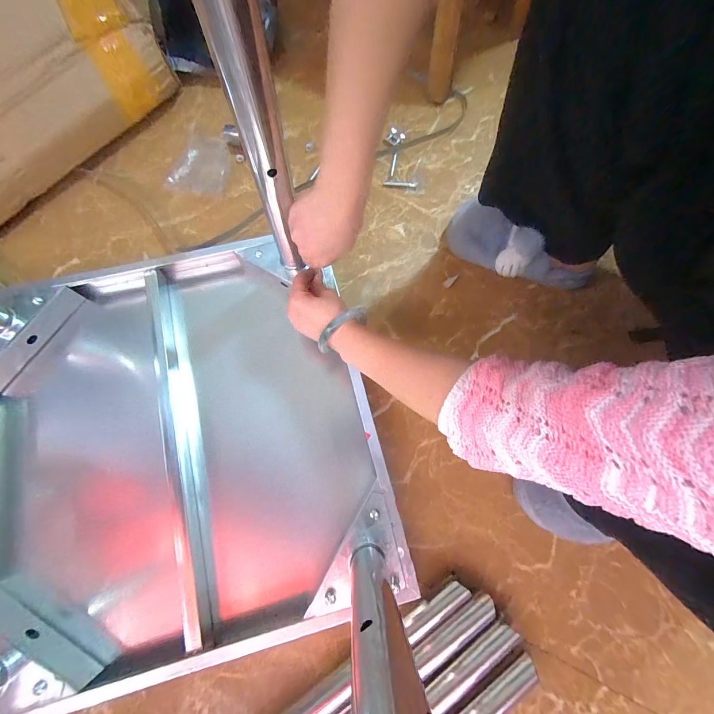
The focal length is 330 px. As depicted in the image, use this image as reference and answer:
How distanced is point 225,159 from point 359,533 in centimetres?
60.0

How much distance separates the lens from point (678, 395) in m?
0.155

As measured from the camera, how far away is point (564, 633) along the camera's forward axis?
0.383m

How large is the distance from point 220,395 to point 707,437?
1.577ft

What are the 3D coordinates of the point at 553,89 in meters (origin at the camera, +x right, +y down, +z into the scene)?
(0.196, -0.266, 0.328)

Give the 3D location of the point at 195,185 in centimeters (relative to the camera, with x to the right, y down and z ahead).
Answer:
(-26.1, -27.8, 53.2)

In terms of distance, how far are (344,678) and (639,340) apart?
0.587 meters

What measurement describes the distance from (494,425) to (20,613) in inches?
21.79

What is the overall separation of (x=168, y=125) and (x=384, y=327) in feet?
1.694

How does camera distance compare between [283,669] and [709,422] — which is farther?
[283,669]

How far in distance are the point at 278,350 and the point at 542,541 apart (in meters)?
0.436

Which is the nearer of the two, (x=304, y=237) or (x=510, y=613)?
(x=304, y=237)

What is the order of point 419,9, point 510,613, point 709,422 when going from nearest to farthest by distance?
1. point 709,422
2. point 419,9
3. point 510,613

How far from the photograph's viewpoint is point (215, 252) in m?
0.476

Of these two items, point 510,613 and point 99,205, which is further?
point 99,205

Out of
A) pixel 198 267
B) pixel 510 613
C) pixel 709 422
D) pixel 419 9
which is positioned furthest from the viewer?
pixel 198 267

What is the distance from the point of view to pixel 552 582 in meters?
0.398

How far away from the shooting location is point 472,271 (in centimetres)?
52.1

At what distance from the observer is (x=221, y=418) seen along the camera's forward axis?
0.471 meters

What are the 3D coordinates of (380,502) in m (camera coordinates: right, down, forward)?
(0.028, 0.171, 0.385)

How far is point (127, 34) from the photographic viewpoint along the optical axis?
489 mm

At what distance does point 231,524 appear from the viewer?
43.4 cm

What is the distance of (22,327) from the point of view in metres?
0.435
